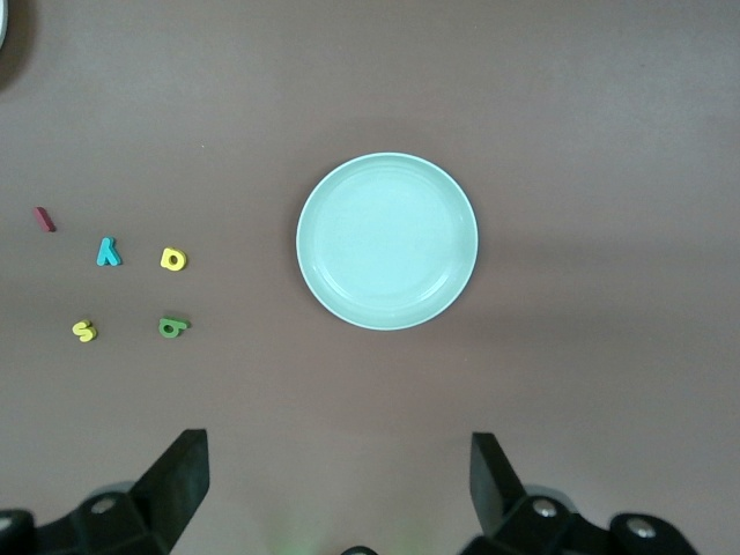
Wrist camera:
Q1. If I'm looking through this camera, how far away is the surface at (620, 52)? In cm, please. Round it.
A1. It's 46cm away.

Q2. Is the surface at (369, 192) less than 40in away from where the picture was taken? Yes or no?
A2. Yes

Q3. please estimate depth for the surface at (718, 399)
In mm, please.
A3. About 582mm.

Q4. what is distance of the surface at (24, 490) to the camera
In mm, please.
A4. Estimated at 611mm.

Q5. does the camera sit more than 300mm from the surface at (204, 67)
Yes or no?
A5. Yes

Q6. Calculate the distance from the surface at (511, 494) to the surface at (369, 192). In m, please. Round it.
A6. They're about 0.41m apart.

